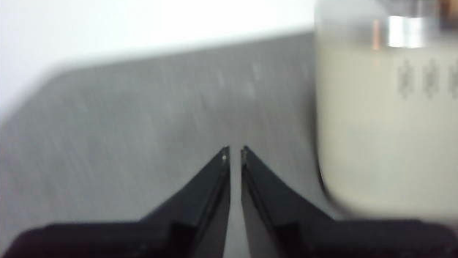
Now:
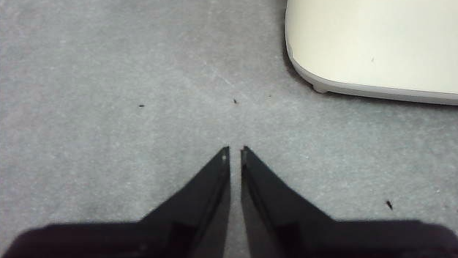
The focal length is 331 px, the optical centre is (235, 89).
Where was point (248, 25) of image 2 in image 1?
[286, 152]
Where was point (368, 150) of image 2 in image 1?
out of view
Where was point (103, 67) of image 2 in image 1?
hidden
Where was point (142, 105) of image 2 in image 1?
hidden
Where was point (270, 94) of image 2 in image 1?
hidden
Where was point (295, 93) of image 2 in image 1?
hidden
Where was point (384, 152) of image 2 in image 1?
out of view
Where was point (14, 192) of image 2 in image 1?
out of view
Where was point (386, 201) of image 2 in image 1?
out of view
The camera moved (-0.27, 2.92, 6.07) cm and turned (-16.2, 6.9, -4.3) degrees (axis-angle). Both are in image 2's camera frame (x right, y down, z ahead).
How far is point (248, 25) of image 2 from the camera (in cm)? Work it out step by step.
Match in image 1: (286, 152)
Lens distortion: small
With the camera's turn undone = (286, 152) rotated by (16.2, -6.9, 4.3) degrees = (244, 59)
Disparity in y = 59 - 25 = 34 px
Pixels from centre = 59 - 89 = -30 px
Depth = (focal length · move down - pixels from centre · move ahead) / disparity = (331 · 2.92 - (-30) · 6.07) / 34 = (966.52 - (-182.1)) / 34 = 1148.62 / 34 = 33.8 cm
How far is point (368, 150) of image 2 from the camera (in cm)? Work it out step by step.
Match in image 1: out of view, so can't triangulate
Depth by eye ≈ 22.0 cm
